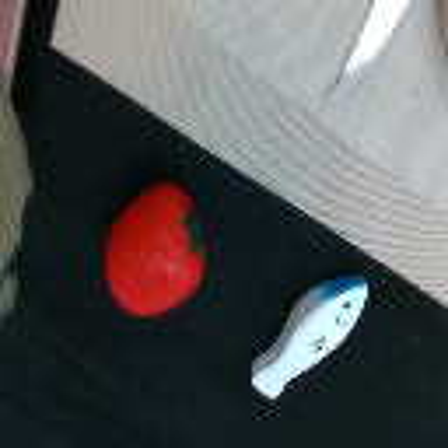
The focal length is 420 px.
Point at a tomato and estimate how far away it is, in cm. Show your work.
Location: (155, 250)
Opposite edges: (107, 275), (201, 228)
Size in pixels = sqrt((201 - 107)**2 + (275 - 228)**2) = 105 px
True size ~ 6.1 cm
Distance = focal length * true size / size in pixels = 420 * 6.1 / 105 = 24.4 cm
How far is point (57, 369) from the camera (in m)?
0.34
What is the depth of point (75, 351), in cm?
33.0
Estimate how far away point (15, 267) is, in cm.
29.9
